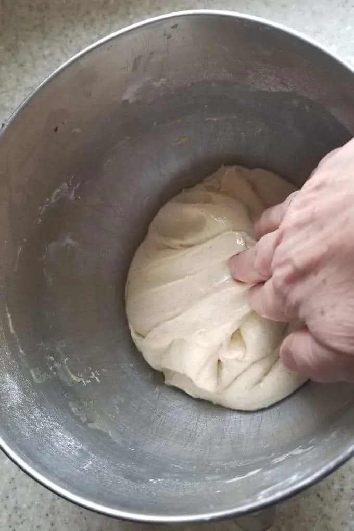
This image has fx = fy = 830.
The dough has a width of 15.5 cm.
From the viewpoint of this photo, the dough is 58.2 cm away.
